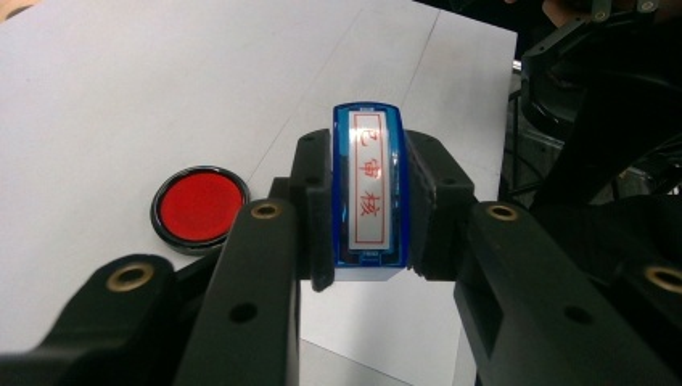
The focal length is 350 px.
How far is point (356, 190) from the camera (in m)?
0.10
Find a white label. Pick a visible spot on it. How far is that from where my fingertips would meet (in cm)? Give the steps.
Where the fingertips would meet: at (356, 177), depth ≈ 10.8 cm
White label: at (367, 155), depth ≈ 10.4 cm
Ahead = object depth - fingertip depth = 10.4 - 10.8 = -0.4 cm
Right of the fingertips ≈ 0.3 cm
Down from the fingertips ≈ -0.7 cm
Straight-line distance = sqrt(ahead^2 + right^2 + down^2) = sqrt((-0.4)^2 + 0.3^2 + (-0.7)^2) = 0.9 cm
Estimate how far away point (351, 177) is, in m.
0.10
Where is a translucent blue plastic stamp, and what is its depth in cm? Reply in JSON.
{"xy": [370, 198], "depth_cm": 10.1}
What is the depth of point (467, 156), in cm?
32.7
